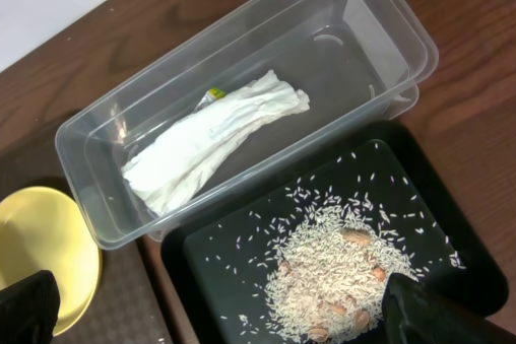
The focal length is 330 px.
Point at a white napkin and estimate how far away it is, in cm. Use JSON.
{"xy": [219, 132], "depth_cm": 33.9}
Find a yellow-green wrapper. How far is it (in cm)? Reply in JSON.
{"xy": [214, 95], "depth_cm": 34.4}
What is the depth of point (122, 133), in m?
0.365
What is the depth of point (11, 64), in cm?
47.0
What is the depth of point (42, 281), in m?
0.090
